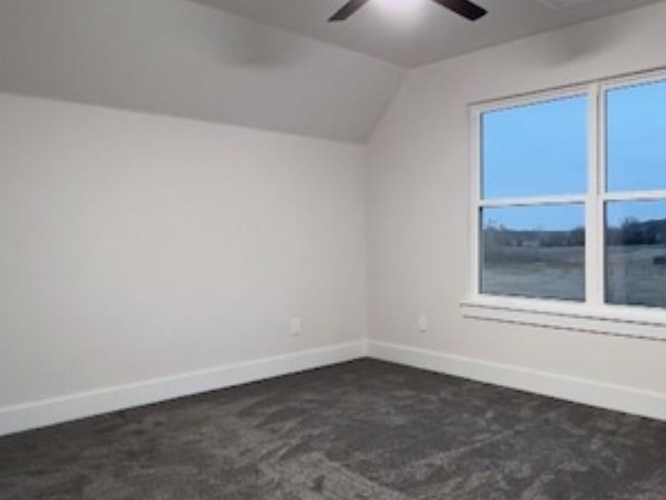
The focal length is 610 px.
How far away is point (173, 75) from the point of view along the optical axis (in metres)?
4.30

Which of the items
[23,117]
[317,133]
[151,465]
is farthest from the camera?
[317,133]

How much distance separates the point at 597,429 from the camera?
3.45m

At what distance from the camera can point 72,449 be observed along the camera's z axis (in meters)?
3.68

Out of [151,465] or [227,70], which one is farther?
[227,70]

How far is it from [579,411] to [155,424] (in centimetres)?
268

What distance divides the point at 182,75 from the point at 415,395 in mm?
2750

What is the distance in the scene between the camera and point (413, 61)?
4920mm

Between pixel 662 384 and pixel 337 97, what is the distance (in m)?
3.27

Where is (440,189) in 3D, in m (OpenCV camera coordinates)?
(0.94, -0.51, 4.99)

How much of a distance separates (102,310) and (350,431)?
1.91m

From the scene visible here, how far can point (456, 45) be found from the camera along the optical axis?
177 inches

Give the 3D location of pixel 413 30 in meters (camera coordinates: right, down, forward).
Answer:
(0.60, -1.54, 4.18)

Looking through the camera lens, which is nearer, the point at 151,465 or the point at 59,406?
the point at 151,465

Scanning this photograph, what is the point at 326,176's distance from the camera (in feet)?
18.0

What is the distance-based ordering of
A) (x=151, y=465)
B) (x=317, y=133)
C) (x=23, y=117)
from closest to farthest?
(x=151, y=465) → (x=23, y=117) → (x=317, y=133)

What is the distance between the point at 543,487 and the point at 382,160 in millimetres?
3413

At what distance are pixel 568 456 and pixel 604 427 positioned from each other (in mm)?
546

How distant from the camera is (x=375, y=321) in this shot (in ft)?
18.6

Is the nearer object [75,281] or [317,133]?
[75,281]

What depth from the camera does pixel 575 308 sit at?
4.11m

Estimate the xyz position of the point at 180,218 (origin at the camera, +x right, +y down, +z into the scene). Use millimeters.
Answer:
(-1065, -241, 4734)

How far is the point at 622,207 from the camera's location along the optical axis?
3865 millimetres
